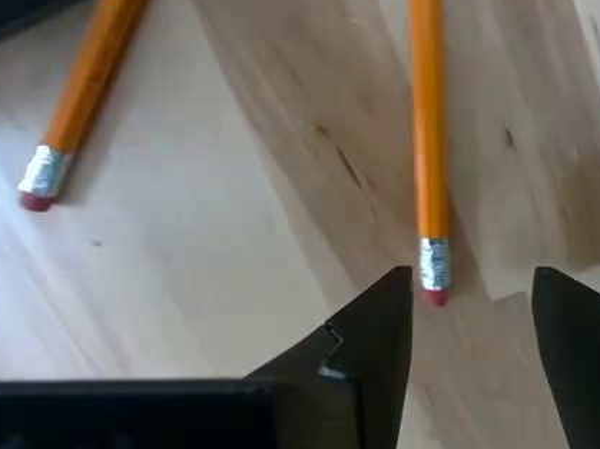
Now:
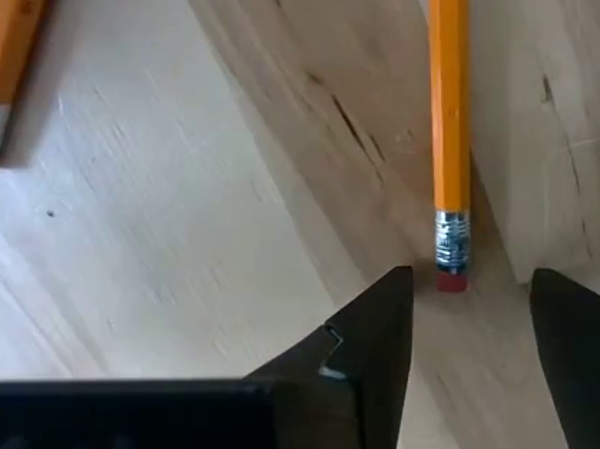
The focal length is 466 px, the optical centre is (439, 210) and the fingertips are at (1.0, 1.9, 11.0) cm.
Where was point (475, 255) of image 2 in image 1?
[454, 275]
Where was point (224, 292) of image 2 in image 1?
[238, 309]
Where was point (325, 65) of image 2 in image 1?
[330, 119]
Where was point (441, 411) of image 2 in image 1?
[428, 416]
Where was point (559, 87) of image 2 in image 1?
[518, 136]
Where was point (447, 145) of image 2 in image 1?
[429, 182]
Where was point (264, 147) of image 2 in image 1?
[278, 187]
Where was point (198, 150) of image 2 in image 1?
[222, 190]
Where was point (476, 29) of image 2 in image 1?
[450, 89]
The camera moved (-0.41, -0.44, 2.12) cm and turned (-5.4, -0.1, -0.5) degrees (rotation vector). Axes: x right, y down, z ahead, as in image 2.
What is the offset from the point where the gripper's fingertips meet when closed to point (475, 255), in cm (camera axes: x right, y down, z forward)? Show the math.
Same point in image 1: (454, 275)
Lens distortion: small
With the camera's turn undone = (454, 275) rotated by (5.4, 0.1, 0.5) degrees = (454, 231)
Shift in y = 231 - 255 = -24 px
Pixels from centre = 231 - 210 = 21 px
Depth = (focal length * move down - pixels from centre * move ahead) / shift = (466 * (-0.44) - 21 * 2.12) / (-24) = (-205.04 - 44.52) / (-24) = -249.56 / (-24) = 10.4 cm
Right of the camera = (x - centre x) * depth / focal length = (475 - 439) * 10.4 / 466 = 0.8 cm
Down from the camera = (y - centre y) * depth / focal length = (255 - 210) * 10.4 / 466 = 1.0 cm
Offset = (right, down, depth) - fingertips = (0.8, 1.0, 10.4) - (1.0, 1.9, 11.0) = (-0.2, -0.9, -0.6) cm
Between the fingers? maybe
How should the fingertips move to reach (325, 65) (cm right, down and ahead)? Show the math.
Same point in image 1: (330, 119)
Lens distortion: small
With the camera's turn undone = (330, 119) rotated by (5.4, 0.1, 0.5) degrees = (329, 71)
Shift in y = 71 - 65 = 6 px, too small to triangulate
Estimated depth: about 9.8 cm
Right of the camera = (x - centre x) * depth / focal length = (325 - 439) * 9.8 / 466 = -2.4 cm
Down from the camera = (y - centre y) * depth / focal length = (65 - 210) * 9.8 / 466 = -3.0 cm
Offset = (right, down, depth) - fingertips = (-2.4, -3.0, 9.8) - (1.0, 1.9, 11.0) = (-3.4, -4.9, -1.2) cm
Between the fingers? no
